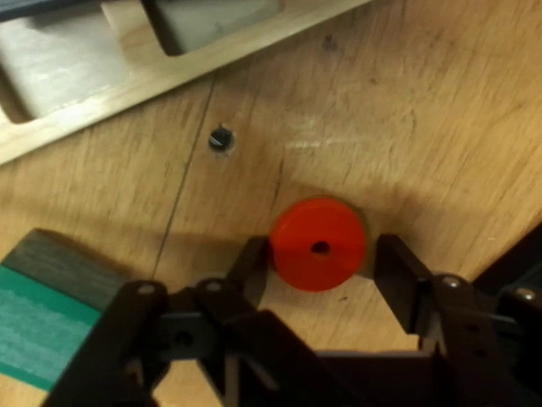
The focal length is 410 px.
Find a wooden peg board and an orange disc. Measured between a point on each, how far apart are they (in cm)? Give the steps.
Wooden peg board: at (8, 131), depth ≈ 12.6 cm
Orange disc: at (317, 238), depth ≈ 15.5 cm
Gap across the image ≈ 10.4 cm
Depth gap = 15.5 - 12.6 = 2.9 cm
Distance = √(gap across the image² + depth gap²) = √(10.4² + 2.9²) = 10.8 cm
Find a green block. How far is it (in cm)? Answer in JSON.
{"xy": [29, 325], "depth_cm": 13.2}
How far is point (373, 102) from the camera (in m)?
0.148
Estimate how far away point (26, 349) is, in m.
0.135
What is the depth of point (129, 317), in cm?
10.6
